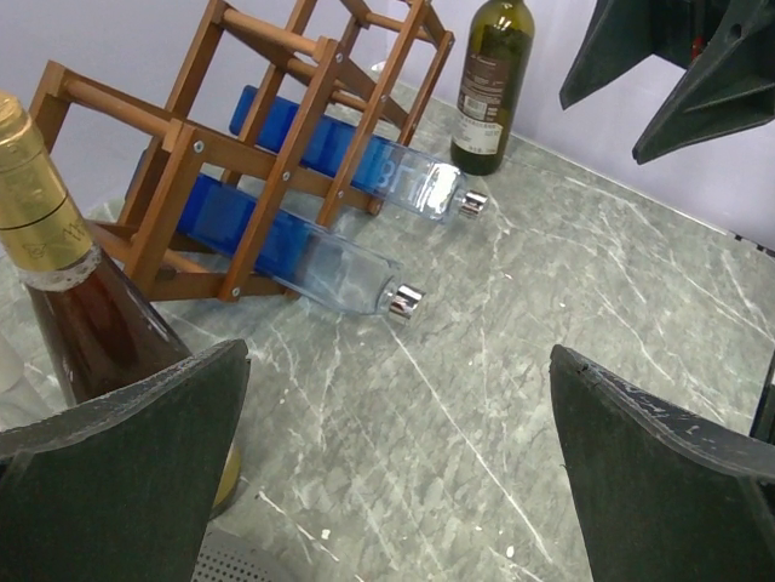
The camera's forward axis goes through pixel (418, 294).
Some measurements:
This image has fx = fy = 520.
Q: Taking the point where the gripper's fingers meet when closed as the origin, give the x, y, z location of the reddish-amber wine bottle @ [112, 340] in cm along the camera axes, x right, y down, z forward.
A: (-13.9, 0.4, 9.6)
